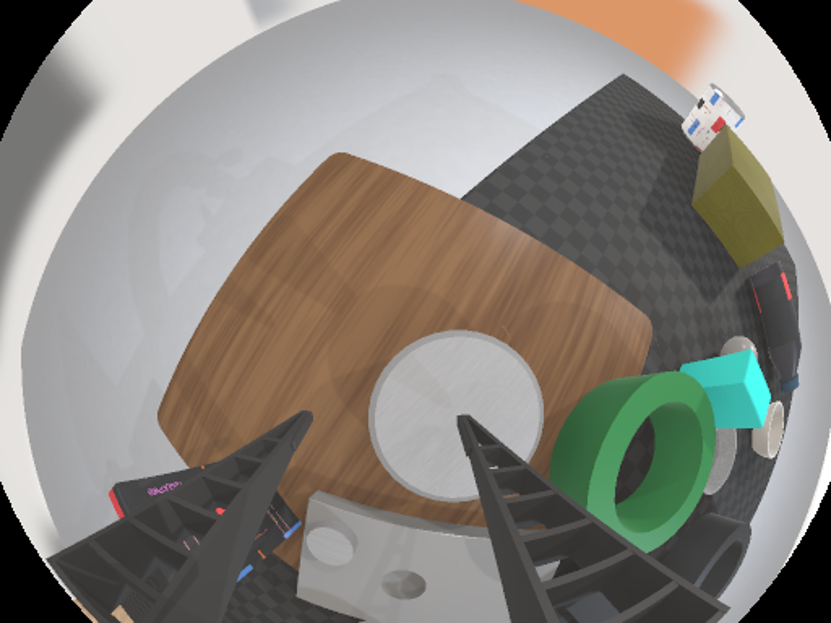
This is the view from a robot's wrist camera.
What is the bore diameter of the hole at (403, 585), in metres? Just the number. 0.027
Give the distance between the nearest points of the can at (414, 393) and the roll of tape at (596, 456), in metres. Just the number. 0.025
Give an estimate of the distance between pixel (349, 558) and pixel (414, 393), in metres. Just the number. 0.104
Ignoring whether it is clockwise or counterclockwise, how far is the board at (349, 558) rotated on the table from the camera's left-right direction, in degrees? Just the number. 12
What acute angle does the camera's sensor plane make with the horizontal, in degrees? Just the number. 16
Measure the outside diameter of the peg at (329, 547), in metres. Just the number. 0.027
